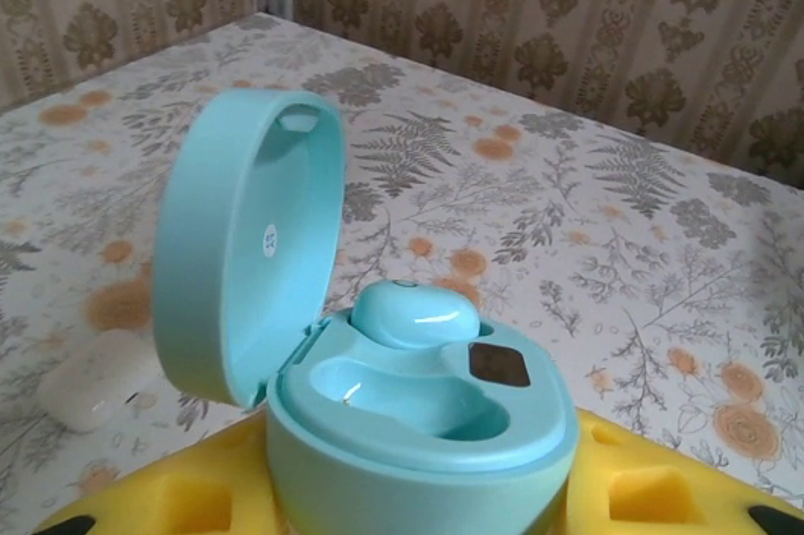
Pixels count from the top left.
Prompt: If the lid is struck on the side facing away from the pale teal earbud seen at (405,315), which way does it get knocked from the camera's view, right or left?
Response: Right.

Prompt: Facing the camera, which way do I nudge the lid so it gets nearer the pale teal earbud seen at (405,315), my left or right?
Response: Left.

